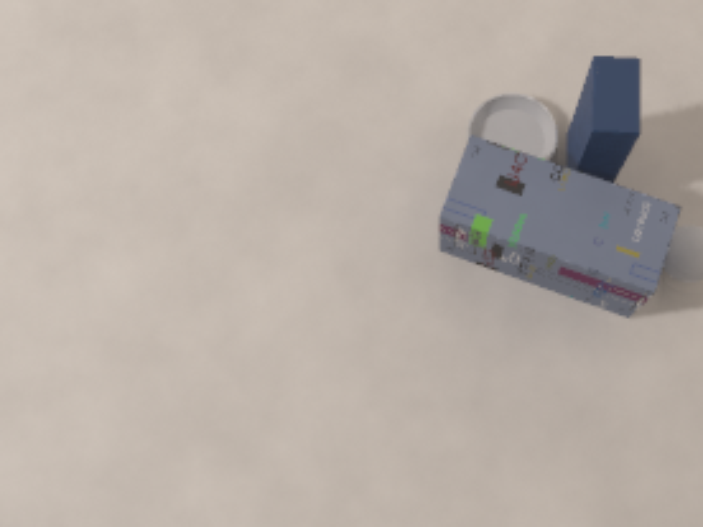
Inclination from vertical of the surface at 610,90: 90 degrees
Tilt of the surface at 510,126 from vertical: 90 degrees
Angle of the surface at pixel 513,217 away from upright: 90 degrees
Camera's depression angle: 76 degrees
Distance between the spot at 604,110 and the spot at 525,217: 9.0 cm
